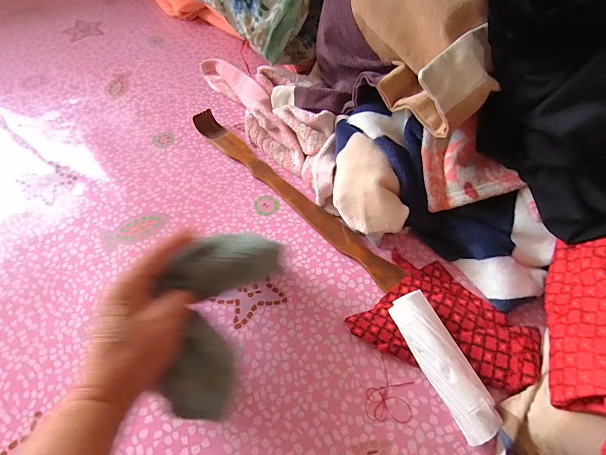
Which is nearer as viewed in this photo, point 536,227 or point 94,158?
point 536,227

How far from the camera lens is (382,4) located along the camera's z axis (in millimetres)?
375

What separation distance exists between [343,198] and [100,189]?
1.049 ft

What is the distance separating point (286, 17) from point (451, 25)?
0.802 ft

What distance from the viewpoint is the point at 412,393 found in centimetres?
32.8

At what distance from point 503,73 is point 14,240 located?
1.870 feet

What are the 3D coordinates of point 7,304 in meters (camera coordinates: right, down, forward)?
(-0.317, 0.083, 0.367)

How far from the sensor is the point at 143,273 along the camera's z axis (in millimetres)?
250

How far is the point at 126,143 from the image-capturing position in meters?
0.502

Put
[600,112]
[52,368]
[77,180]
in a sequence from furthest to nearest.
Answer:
[77,180] > [52,368] > [600,112]

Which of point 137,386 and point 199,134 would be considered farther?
point 199,134

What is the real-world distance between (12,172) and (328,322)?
1.545ft

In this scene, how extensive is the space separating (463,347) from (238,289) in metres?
0.238

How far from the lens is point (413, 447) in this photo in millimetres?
304

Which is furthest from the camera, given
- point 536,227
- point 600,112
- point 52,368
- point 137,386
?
point 536,227

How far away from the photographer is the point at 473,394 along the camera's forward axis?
0.297 m

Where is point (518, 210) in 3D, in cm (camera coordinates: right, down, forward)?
(24.0, -1.9, 38.2)

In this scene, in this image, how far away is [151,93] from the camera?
1.870 feet

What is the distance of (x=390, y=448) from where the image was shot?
30.2cm

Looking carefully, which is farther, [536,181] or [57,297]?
[57,297]

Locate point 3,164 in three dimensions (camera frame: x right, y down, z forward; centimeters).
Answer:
(-41.5, -8.7, 47.6)

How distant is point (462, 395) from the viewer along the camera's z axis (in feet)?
0.975

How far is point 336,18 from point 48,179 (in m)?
0.435
